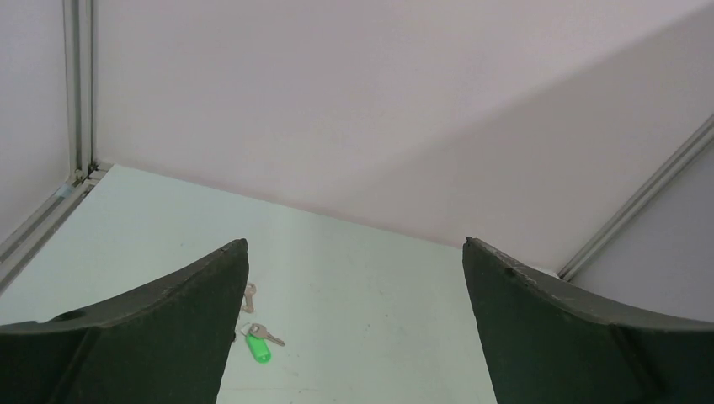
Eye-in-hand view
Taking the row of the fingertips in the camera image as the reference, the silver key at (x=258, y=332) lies below it.
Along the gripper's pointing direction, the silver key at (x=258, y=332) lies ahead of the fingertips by 0.108 metres.
